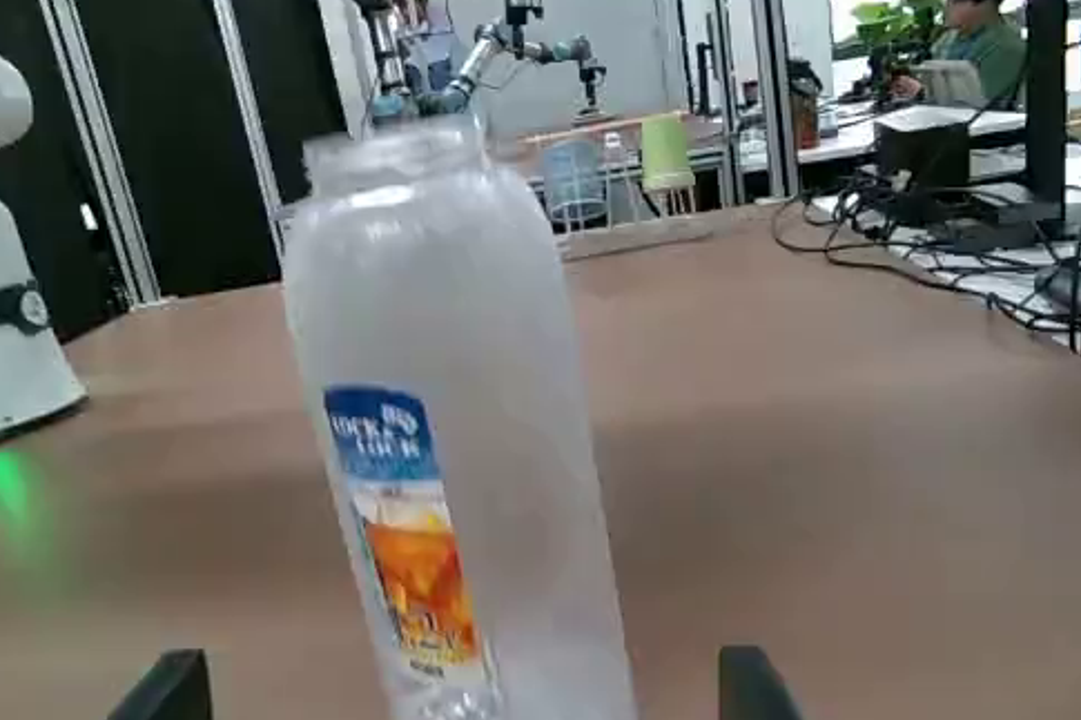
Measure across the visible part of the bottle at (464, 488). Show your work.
Actual size ≈ 8.6 cm
Endpoints: (340, 516), (593, 461)
Size in the image = √((593 − 340)² + (516 − 461)²) = 259 px
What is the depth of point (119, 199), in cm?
160.7
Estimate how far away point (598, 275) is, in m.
1.156
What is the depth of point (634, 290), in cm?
103.8
